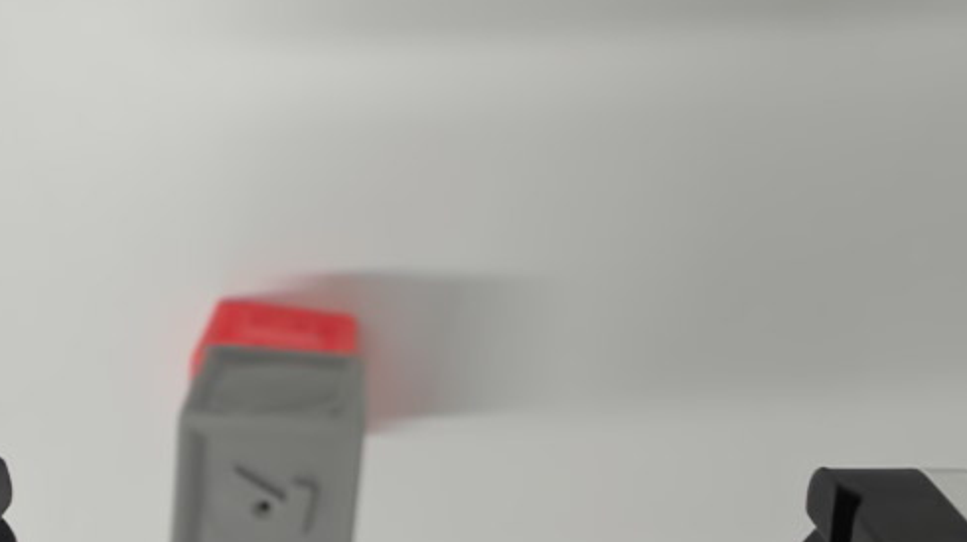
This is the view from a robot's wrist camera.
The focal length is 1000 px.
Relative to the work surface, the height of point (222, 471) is 0.106 m.
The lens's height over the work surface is 0.362 m.
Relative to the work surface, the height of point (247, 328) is 0.023 m.
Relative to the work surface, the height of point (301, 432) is 0.105 m.
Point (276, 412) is 0.097 m above the work surface.
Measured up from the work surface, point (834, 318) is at 0.000 m.
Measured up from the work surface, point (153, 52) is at 0.000 m.
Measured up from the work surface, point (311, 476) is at 0.106 m.
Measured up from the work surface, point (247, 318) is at 0.015 m.
